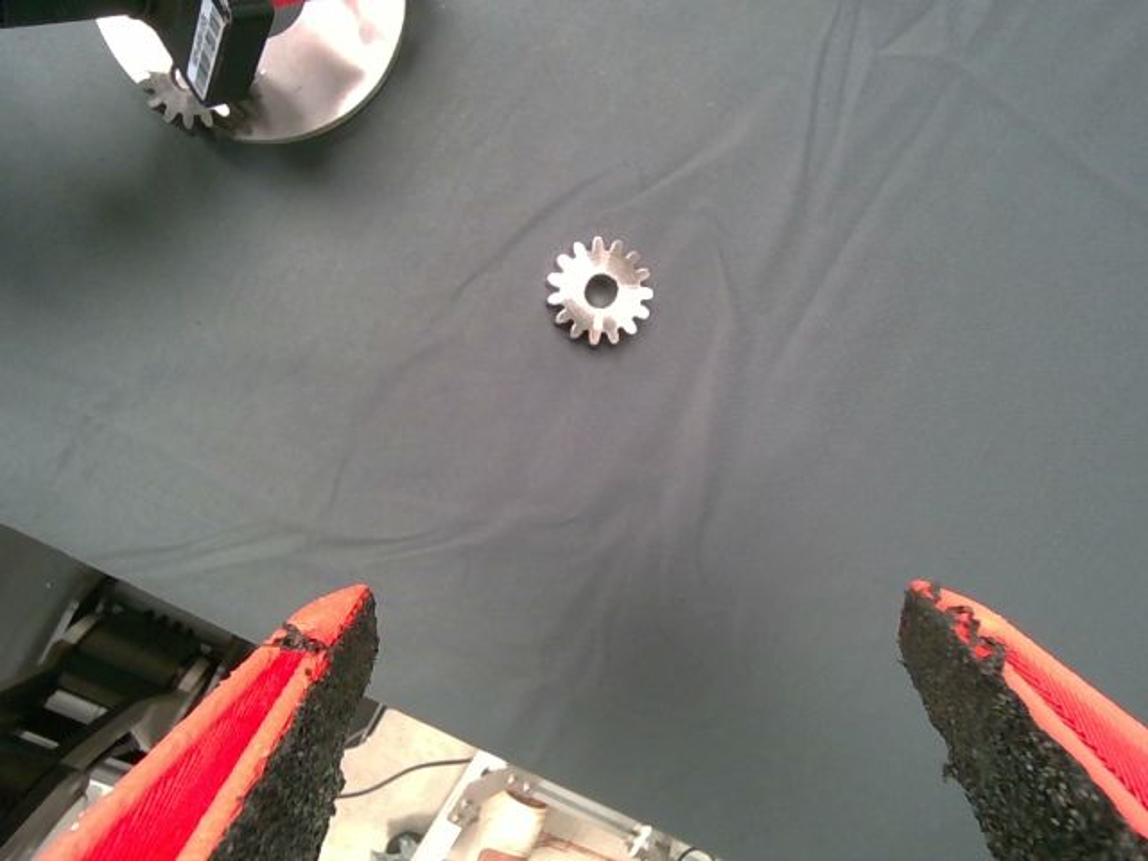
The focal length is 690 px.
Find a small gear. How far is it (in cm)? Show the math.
Pixel: (603, 268)
Edge pixels: (600, 237), (600, 339)
Apparent size = 339 - 237 = 102 px
Physical size ≈ 4.8 cm
Depth = focal length * physical size / apparent size = 690 * 4.8 / 102 = 32.5 cm
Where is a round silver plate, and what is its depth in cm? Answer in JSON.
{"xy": [325, 67], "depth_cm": 31.9}
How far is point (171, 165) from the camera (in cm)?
32.1
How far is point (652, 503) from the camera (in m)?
0.371
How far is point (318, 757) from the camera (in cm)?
8.0
